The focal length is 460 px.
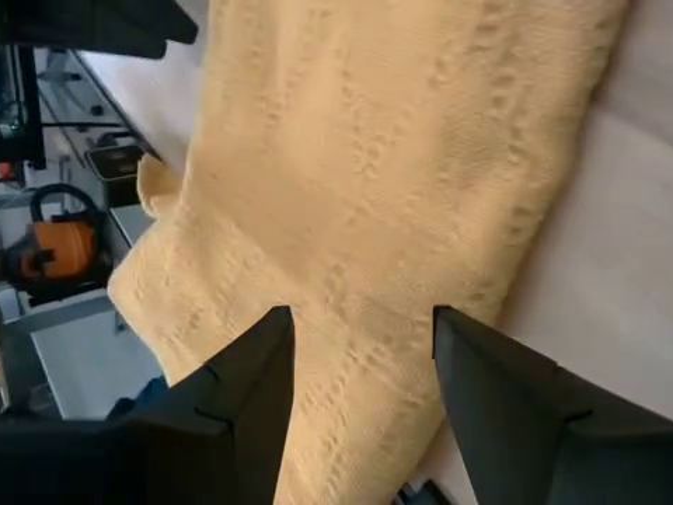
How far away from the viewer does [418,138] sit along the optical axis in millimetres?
167

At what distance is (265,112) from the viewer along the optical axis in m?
0.22

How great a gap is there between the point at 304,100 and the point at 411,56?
0.183 ft

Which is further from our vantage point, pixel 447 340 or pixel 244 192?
pixel 244 192

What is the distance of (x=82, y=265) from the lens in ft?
9.72

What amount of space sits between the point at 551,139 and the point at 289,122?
11.5 cm

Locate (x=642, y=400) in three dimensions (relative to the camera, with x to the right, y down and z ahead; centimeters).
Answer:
(9.5, 4.6, 14.2)

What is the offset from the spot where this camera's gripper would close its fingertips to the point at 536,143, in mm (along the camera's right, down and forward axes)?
(54, -53, 33)

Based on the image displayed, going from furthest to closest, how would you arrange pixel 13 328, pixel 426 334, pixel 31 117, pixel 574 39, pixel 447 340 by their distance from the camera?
pixel 13 328 → pixel 31 117 → pixel 426 334 → pixel 574 39 → pixel 447 340

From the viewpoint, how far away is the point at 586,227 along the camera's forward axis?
0.468ft

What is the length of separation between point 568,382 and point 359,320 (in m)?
0.13

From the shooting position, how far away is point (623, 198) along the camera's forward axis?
0.438 ft

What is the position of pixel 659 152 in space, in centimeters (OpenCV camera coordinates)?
(8.8, -2.7, 12.5)

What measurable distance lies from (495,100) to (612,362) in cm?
9.2

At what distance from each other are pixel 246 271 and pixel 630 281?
0.15 meters

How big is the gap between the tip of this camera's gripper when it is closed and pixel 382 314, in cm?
7.8

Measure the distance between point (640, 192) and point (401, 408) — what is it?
0.11 metres

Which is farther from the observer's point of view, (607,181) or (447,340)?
(607,181)

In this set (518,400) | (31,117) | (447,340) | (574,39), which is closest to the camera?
(518,400)

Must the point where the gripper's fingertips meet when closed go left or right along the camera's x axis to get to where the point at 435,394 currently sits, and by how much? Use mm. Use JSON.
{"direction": "right", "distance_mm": 30}

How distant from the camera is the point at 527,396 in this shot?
67mm

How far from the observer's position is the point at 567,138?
13.9cm

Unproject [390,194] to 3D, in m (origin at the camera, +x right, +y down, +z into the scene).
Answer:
(0.021, -0.023, 0.178)

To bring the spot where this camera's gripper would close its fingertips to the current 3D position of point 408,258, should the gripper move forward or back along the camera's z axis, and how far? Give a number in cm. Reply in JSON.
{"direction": "forward", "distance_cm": 6.8}

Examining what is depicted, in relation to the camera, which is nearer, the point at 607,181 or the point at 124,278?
the point at 607,181

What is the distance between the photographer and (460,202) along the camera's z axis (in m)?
0.16

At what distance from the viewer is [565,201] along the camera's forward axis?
0.478ft
